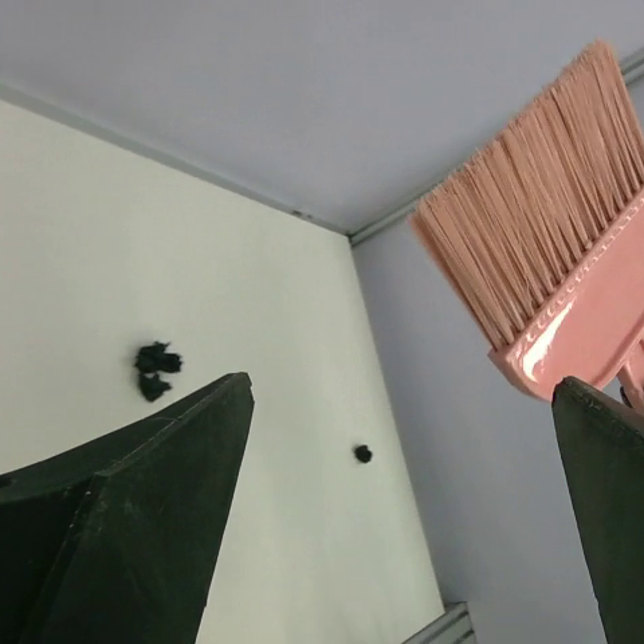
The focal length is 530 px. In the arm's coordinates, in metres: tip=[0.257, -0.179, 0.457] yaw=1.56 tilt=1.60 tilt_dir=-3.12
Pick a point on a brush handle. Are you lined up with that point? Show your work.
Brush handle: at (640, 369)
Where the gripper would land if lowered straight down: left of the picture
Gap right in the picture ≈ 0.122 m
Gap up in the picture ≈ 0.060 m
Picture right, in the arm's axes = (cos(yaw), sin(yaw)) = (cos(1.56), sin(1.56)) = (0.011, 1.000)
Picture up, in the arm's axes = (-sin(yaw), cos(yaw)) = (-1.000, 0.011)
Move = gap right · picture right + gap up · picture up = 0.122 · (0.011, 1.000) + 0.060 · (-1.000, 0.011) = (-0.059, 0.123) m
Target = tip + move = (0.257, -0.179) + (-0.059, 0.123) = (0.198, -0.056) m
Length of the move = √((-0.059)² + 0.123²) = 0.136 m
Lined up (within 0.02 m)? 0.136 ≥ 0.02, so no
